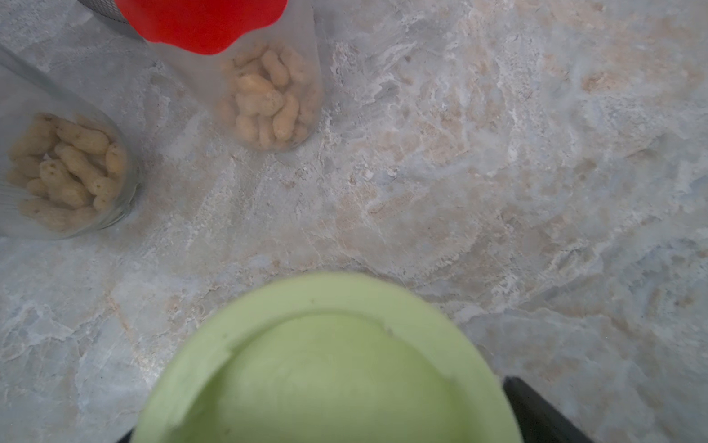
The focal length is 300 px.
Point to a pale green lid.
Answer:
(325, 394)

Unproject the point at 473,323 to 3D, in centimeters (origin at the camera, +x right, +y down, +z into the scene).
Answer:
(7.7, 6.1, 19.3)

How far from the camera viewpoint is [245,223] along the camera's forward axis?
0.680 ft

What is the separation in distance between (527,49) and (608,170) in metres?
0.10

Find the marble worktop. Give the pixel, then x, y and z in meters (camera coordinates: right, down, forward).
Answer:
(554,137), at (0.144, -0.056, 0.214)

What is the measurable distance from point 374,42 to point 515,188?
0.477ft

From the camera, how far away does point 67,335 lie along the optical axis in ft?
0.64

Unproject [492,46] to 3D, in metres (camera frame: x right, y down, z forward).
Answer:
(0.106, -0.124, 0.228)

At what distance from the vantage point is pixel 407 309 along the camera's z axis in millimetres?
67

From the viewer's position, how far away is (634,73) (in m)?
0.22

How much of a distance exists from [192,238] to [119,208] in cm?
4.5

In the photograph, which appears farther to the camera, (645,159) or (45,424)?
(645,159)

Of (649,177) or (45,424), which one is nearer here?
(45,424)

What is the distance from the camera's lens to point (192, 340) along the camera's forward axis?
6.7 centimetres

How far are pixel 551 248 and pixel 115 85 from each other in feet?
1.08

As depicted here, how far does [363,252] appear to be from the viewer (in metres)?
0.20

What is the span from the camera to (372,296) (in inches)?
2.66

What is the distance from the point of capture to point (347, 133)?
0.713 ft

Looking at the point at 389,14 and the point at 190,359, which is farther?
the point at 389,14
